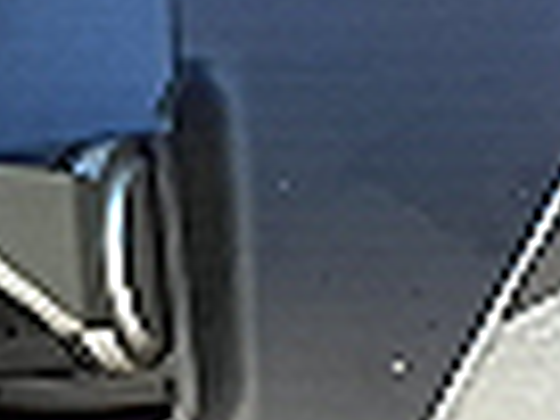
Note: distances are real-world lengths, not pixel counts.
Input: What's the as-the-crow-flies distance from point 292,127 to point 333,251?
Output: 7.1cm
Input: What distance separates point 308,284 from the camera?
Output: 39.3cm
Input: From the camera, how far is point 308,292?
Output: 39.2cm
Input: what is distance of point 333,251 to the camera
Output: 39.3cm
